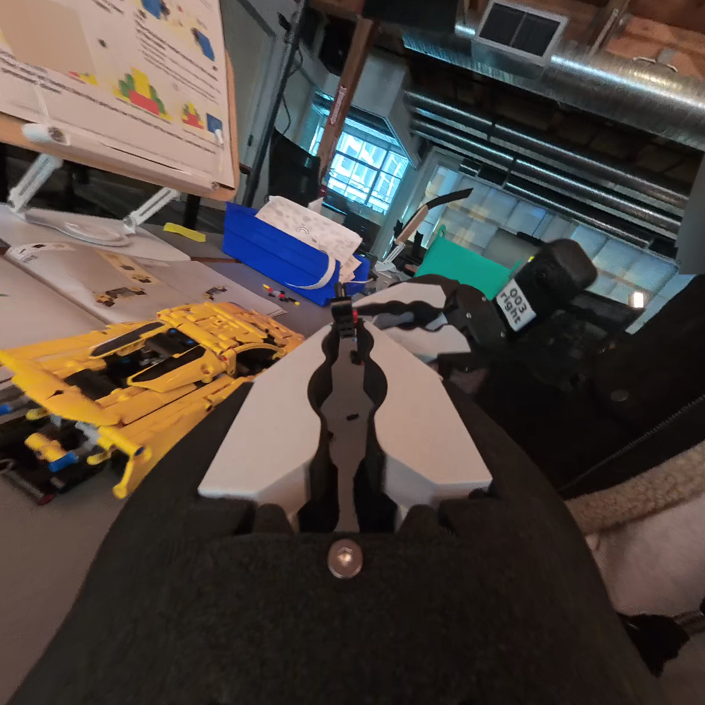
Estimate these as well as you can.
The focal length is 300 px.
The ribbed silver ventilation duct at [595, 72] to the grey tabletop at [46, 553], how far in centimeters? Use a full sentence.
The estimated distance from the grey tabletop at [46, 553] to the ribbed silver ventilation duct at [595, 72] is 409.5 centimeters.
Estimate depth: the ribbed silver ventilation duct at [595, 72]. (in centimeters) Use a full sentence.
Looking through the camera, the ribbed silver ventilation duct at [595, 72] is about 252.4 centimeters away.
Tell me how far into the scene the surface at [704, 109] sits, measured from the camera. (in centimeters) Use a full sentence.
From the lens, the surface at [704, 109] is about 234.3 centimeters away.
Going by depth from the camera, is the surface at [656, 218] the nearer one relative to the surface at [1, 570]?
no
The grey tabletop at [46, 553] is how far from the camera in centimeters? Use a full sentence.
The grey tabletop at [46, 553] has a depth from the camera of 13.8 centimeters.
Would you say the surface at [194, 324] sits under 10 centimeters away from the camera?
no
